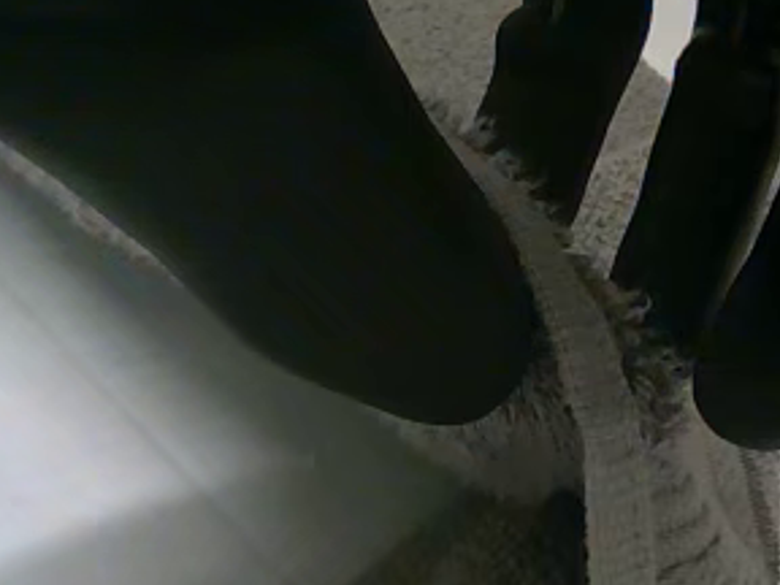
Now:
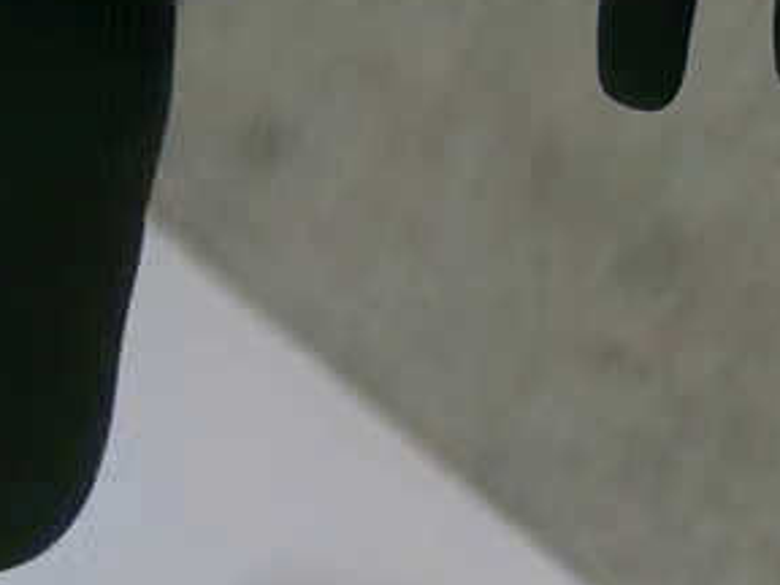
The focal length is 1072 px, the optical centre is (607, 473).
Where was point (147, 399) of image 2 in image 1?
out of view
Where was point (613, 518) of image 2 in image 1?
out of view
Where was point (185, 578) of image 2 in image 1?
out of view
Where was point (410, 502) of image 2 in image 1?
out of view
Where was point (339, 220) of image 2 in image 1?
out of view
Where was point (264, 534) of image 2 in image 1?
out of view
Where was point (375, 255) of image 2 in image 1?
out of view
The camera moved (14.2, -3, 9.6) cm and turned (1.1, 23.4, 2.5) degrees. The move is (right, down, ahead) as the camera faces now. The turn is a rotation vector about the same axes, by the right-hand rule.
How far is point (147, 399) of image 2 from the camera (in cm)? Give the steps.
In image 1: out of view, so can't triangulate
Depth by eye ≈ 41.6 cm
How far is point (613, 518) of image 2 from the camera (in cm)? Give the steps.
In image 1: out of view, so can't triangulate
Depth by eye ≈ 57.8 cm
